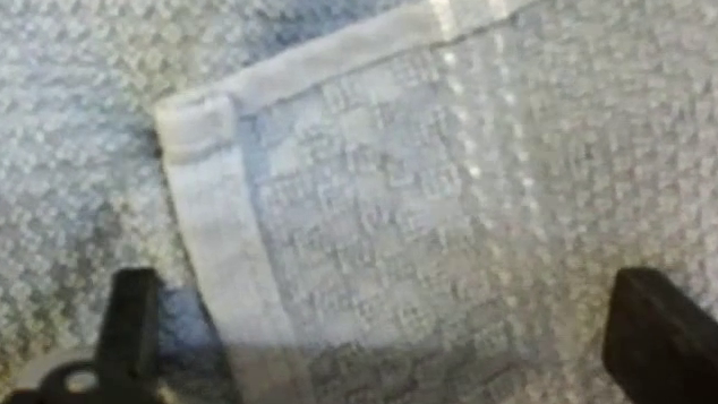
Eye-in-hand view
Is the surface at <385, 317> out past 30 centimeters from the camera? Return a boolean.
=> False
